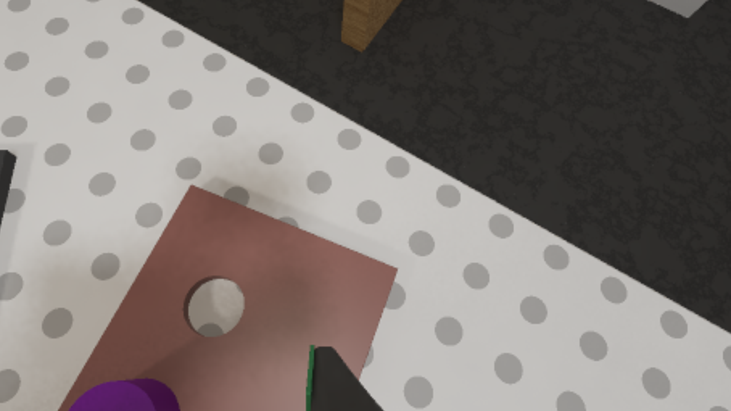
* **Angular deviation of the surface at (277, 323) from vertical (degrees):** 90
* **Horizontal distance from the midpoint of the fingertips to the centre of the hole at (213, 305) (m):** 0.034
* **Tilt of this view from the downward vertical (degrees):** 22
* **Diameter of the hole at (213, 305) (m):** 0.034
